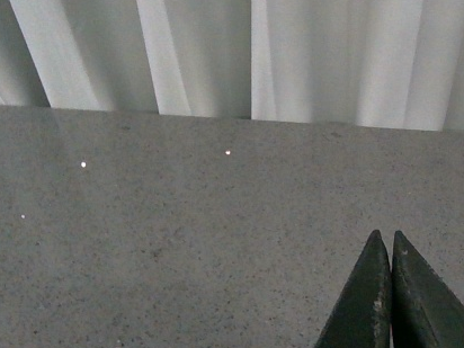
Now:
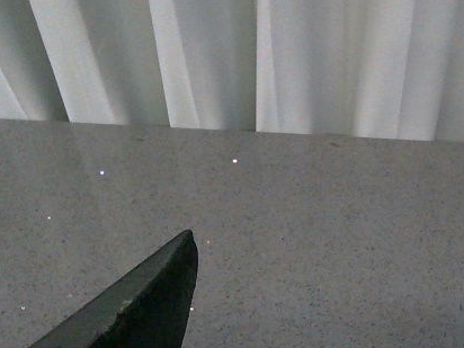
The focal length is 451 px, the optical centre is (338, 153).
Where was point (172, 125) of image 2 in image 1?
[161, 112]
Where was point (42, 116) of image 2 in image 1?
[20, 101]
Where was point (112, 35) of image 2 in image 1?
[93, 14]
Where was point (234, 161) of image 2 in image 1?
[227, 153]
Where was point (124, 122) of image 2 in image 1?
[109, 108]
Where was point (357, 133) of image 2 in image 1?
[361, 122]
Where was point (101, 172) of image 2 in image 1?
[83, 165]
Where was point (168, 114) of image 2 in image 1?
[156, 100]
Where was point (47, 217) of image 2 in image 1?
[21, 216]
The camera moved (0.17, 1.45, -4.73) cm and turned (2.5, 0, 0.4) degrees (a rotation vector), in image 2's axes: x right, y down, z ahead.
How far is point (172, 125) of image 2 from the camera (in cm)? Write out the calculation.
Match in image 1: (161, 112)
Lens distortion: small
With the camera's turn undone = (161, 112) rotated by (-2.5, 0, -0.4) degrees = (161, 133)
Parallax in x = 161 - 172 = -11 px
Pixels from centre = 161 - 338 = -177 px
Depth = (focal length × move right - pixels from centre × move ahead) / parallax = (451 × 0.17 - (-177) × (-4.73)) / (-11) = (76.67 - 837.21) / (-11) = -760.54 / (-11) = 69.1 cm
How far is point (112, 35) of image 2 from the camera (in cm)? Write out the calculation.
Match in image 1: (93, 14)
Lens distortion: small
With the camera's turn undone = (93, 14) rotated by (-2.5, 0, -0.4) degrees = (95, 37)
Parallax in x = 95 - 112 = -17 px
Pixels from centre = 95 - 338 = -243 px
Depth = (focal length × move right - pixels from centre × move ahead) / parallax = (451 × 0.17 - (-243) × (-4.73)) / (-17) = (76.67 - 1149.39) / (-17) = -1072.72 / (-17) = 63.1 cm
